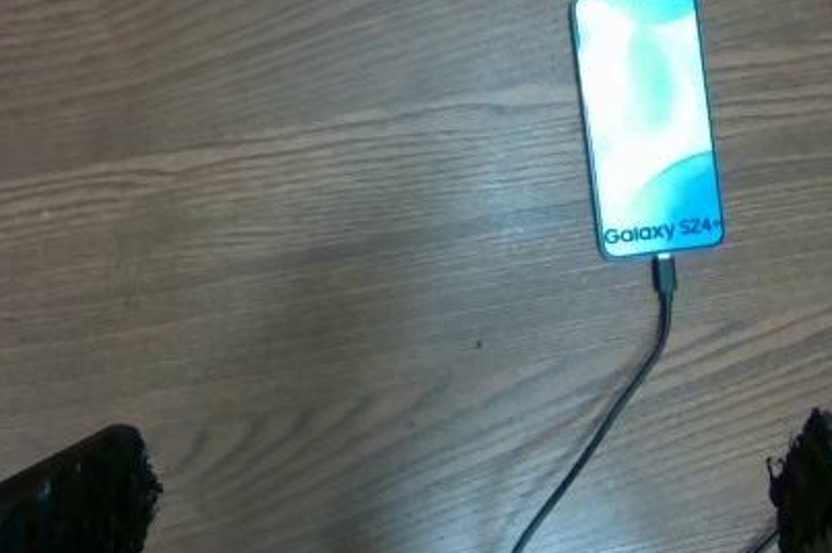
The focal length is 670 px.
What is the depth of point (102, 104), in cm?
38.4
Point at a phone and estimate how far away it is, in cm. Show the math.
Pixel: (634, 21)
Edges: (584, 128), (709, 113)
Size in the image = sqrt((709 - 584)^2 + (128 - 113)^2) = 126 px
Real size ≈ 7.6 cm
Depth = focal length * real size / size in the image = 670 * 7.6 / 126 = 40.4 cm
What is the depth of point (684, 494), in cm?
40.7
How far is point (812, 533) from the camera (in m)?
0.094
